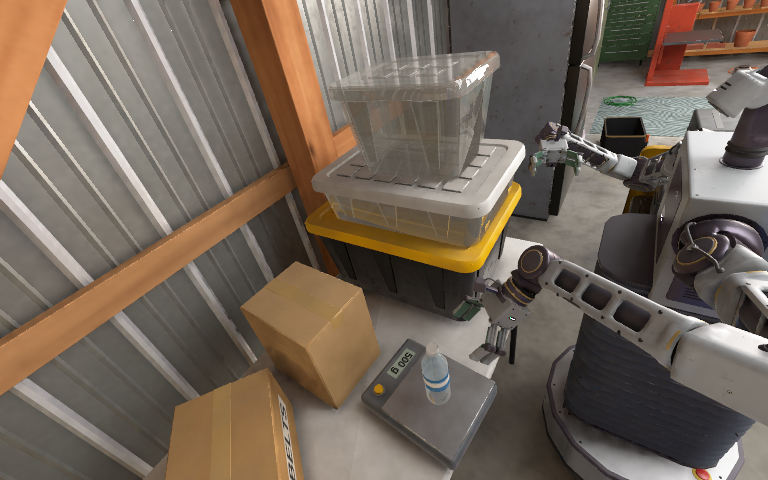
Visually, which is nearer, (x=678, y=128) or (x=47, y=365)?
(x=47, y=365)

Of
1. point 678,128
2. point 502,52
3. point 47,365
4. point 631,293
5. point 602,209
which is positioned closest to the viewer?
point 631,293

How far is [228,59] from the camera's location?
3.720ft

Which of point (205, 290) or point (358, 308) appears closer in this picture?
point (358, 308)

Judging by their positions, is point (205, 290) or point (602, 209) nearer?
point (205, 290)

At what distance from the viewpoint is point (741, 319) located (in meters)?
0.510

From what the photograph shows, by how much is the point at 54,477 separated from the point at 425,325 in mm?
1147

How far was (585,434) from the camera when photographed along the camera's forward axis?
1228 mm

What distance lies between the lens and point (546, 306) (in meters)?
2.011

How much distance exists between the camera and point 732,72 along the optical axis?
4.247 meters

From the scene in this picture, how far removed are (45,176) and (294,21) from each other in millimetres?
794

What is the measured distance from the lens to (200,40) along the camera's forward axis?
105.0cm

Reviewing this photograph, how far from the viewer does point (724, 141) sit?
79.8 cm

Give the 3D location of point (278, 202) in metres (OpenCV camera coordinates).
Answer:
(-0.436, -0.155, 1.427)

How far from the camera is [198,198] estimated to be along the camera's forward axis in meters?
1.144

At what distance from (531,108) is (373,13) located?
1.162 meters

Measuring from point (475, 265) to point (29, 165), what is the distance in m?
1.102

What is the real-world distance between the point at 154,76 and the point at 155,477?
1.102 m

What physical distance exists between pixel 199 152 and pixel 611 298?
117.4 cm

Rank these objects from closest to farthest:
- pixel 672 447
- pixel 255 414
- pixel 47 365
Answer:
pixel 255 414, pixel 47 365, pixel 672 447

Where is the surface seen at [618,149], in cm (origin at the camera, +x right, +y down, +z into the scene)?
(213.2, -82.3, 313.7)

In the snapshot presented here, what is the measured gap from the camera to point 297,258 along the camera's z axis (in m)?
1.584

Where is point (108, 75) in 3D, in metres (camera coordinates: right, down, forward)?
(-0.707, -0.422, 0.885)
